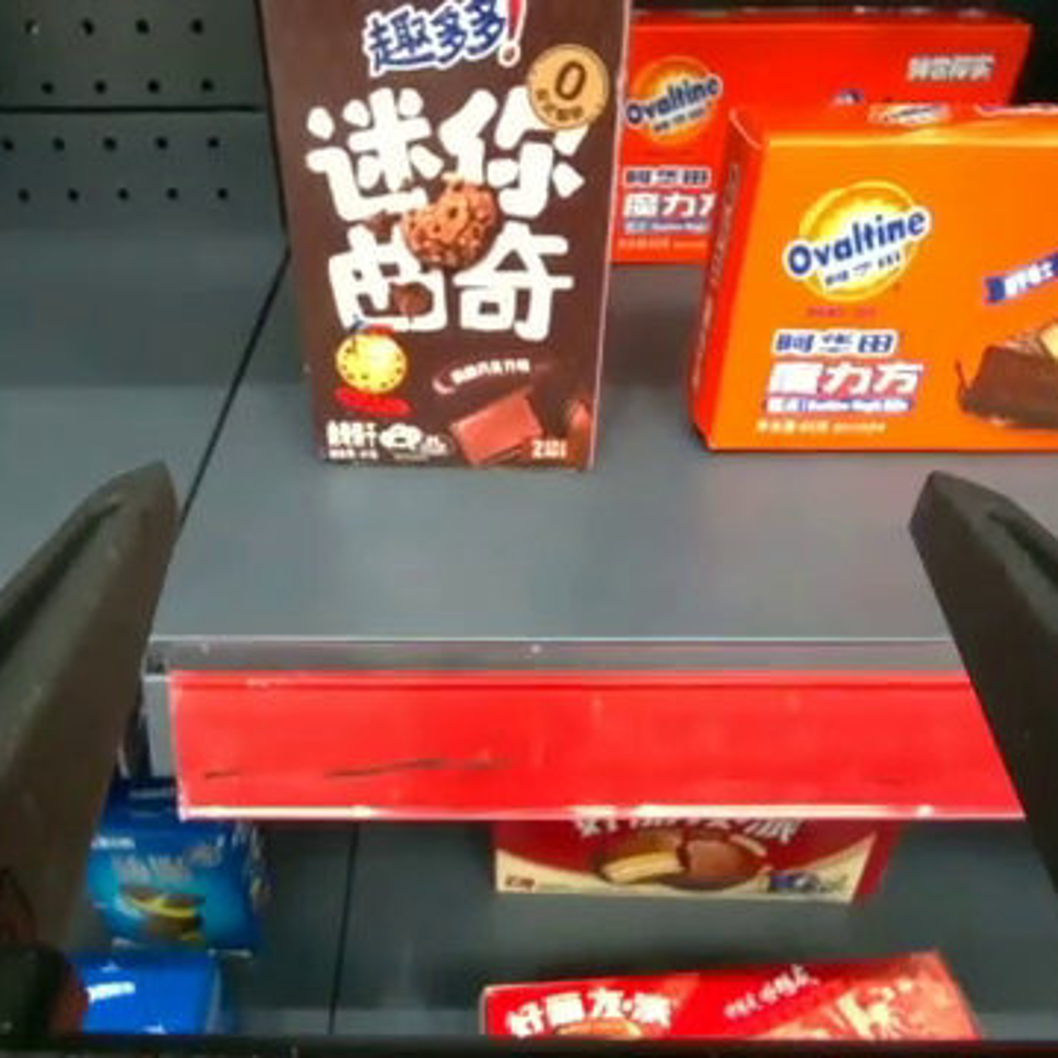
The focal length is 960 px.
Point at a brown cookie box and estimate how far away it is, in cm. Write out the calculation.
Location: (442, 239)
Edges: (289, 233), (606, 233)
Size in the image = 606 - 289 = 317 px
True size ≈ 8.6 cm
Depth = focal length * true size / size in the image = 960 * 8.6 / 317 = 26.0 cm
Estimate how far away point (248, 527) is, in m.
0.288
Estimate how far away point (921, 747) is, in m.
0.247
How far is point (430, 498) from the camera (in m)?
0.297
